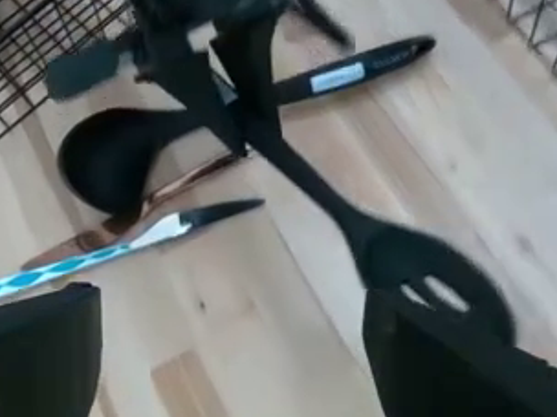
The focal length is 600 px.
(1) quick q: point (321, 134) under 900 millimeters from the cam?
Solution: Yes.
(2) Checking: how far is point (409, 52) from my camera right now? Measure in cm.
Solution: 48.9 centimeters or so.
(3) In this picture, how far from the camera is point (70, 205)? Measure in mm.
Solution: 469 millimeters or so.
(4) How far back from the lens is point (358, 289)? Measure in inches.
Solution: 17.3 inches from the camera.
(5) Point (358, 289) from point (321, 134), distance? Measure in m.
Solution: Somewhere around 0.128 meters.
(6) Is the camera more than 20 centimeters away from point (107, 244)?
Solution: Yes.
